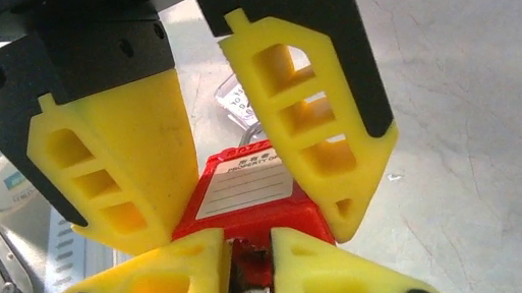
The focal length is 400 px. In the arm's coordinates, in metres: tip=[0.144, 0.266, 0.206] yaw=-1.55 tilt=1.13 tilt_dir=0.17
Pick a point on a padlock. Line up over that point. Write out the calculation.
Padlock: pixel (245, 195)
Spot straight below the gripper: (246, 250)
Gap right in the image ≈ -0.001 m
Gap up in the image ≈ 0.015 m
Image right, in the arm's axes = (cos(yaw), sin(yaw)) = (cos(-1.55), sin(-1.55)) = (0.021, -1.000)
Image up, in the arm's axes = (-sin(yaw), cos(yaw)) = (1.000, 0.021)
Move = gap right × image right + gap up × image up = -0.001 × (0.021, -1.000) + 0.015 × (1.000, 0.021) = (0.015, 0.001) m
Goal = tip + move = (0.144, 0.266) + (0.015, 0.001) = (0.159, 0.267) m
Distance to move = √(0.015² + 0.001²) = 0.015 m
Already lined up (within 0.02 m)? 0.015 < 0.02, so yes
